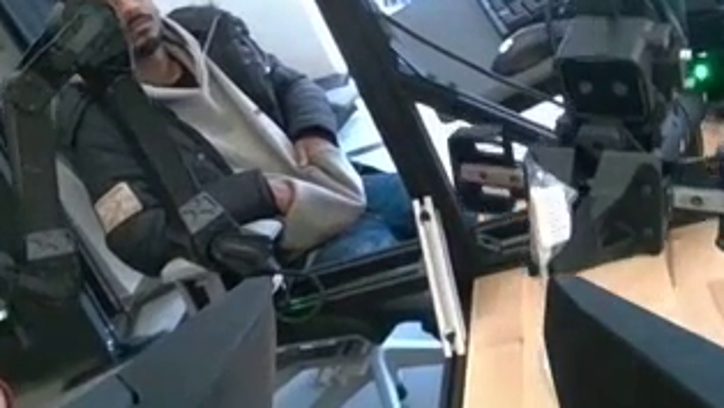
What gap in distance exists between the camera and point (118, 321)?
2.875 meters

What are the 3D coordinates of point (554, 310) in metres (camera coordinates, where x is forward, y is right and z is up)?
(0.102, 0.026, -0.014)

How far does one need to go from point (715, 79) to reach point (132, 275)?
288.6 centimetres

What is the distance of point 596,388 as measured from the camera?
90 mm

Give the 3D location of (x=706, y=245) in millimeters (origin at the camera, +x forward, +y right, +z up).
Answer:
(659, 303, -36)

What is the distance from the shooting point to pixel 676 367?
7.6 cm

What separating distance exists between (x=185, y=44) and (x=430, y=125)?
996mm

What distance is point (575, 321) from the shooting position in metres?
0.095

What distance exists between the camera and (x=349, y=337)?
4.929 feet

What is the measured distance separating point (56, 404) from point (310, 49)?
1.779m

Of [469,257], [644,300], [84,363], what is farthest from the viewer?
[84,363]

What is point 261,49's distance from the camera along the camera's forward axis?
175.3cm

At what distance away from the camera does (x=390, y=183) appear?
62.53 inches

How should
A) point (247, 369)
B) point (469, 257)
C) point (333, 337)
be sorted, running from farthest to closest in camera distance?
point (333, 337) > point (469, 257) > point (247, 369)

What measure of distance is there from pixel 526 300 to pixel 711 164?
1.124ft

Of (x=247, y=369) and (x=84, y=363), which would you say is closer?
(x=247, y=369)

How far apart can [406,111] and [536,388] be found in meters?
0.264

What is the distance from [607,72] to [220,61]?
1317 millimetres

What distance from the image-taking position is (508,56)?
98.2cm

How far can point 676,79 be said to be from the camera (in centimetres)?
39.7

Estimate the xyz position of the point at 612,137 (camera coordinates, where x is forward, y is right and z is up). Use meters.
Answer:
(0.397, 0.133, 0.036)

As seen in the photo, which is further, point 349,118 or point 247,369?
point 349,118

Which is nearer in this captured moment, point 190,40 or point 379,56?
point 379,56
